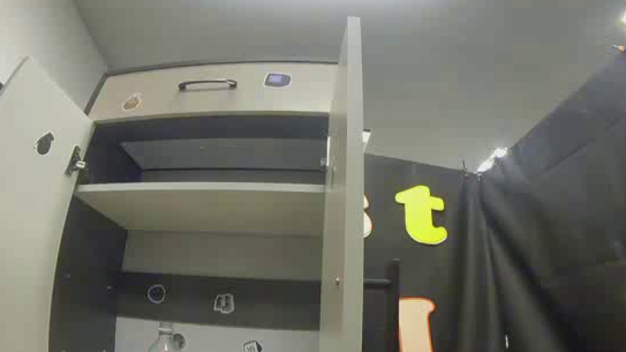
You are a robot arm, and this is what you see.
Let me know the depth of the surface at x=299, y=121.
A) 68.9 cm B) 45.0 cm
A)
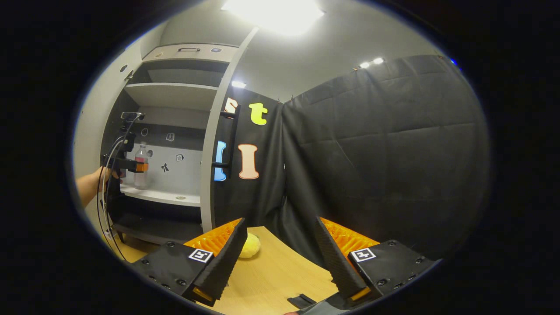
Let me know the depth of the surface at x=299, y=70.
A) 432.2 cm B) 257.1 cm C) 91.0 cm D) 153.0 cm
D)
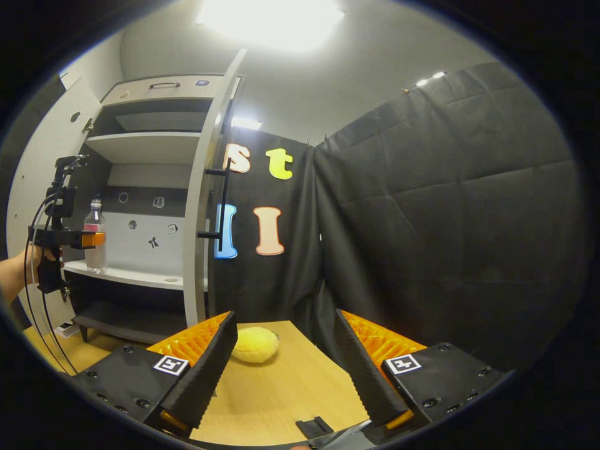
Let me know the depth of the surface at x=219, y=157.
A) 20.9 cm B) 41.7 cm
B)
